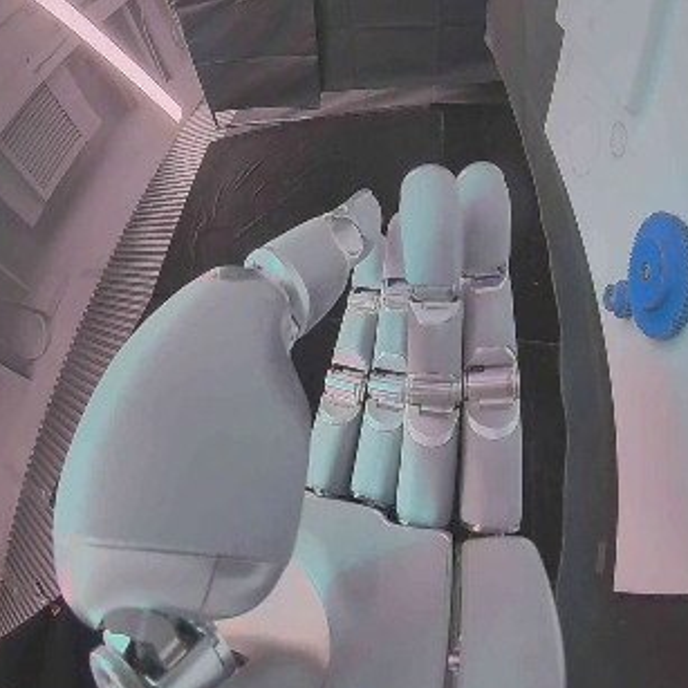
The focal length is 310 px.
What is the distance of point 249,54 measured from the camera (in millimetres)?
890

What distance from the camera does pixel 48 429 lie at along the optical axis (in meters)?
0.772

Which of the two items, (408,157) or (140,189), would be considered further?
(140,189)

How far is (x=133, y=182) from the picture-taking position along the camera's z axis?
1.164 m

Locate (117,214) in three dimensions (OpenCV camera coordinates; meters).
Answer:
(-1.034, -0.481, 1.098)

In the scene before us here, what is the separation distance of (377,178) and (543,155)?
60.4cm

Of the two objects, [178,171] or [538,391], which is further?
[178,171]

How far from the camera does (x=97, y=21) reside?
83.0cm

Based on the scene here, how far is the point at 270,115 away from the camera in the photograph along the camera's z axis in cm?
110.2

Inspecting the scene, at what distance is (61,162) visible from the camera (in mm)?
1013

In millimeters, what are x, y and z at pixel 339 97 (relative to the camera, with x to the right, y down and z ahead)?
(6, -781, 1060)

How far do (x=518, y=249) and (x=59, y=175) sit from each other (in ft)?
6.512

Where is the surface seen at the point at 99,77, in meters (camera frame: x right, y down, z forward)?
(-1.372, -1.251, 1.113)

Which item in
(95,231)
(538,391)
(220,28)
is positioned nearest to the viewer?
(538,391)

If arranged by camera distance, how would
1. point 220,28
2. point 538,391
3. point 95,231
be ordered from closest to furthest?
point 538,391 → point 220,28 → point 95,231

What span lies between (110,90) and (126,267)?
45.19 inches

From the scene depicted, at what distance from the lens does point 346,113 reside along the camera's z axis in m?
1.008

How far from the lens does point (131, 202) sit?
1.109 meters

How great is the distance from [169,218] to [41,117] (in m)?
0.949

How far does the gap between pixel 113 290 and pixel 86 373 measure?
0.919 feet

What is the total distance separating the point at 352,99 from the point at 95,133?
1456 millimetres

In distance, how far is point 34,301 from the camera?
0.954 meters
